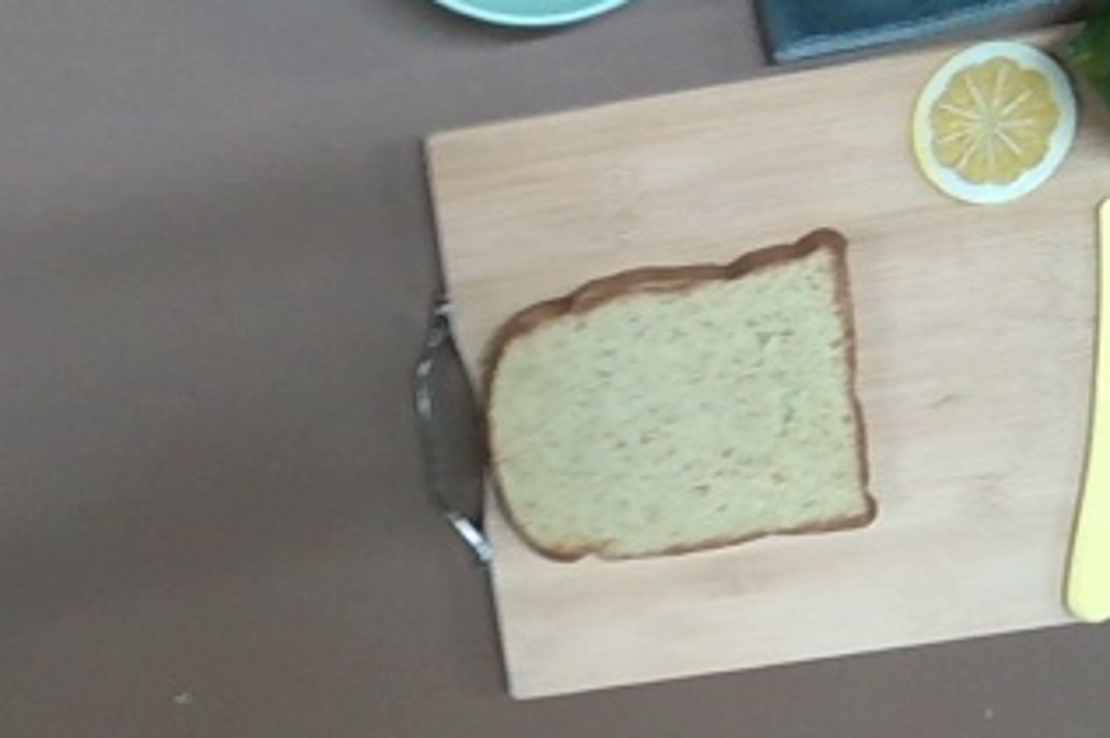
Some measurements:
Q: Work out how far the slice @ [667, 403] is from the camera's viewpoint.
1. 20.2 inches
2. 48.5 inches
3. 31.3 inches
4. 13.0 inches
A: 1
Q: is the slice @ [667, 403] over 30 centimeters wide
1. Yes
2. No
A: 2
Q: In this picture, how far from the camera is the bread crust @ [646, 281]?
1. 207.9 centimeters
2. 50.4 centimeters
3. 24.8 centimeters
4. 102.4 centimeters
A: 2
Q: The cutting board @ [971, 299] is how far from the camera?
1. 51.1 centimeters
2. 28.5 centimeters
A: 1
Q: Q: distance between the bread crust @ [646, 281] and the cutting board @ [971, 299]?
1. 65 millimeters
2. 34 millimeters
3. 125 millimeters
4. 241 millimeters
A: 3
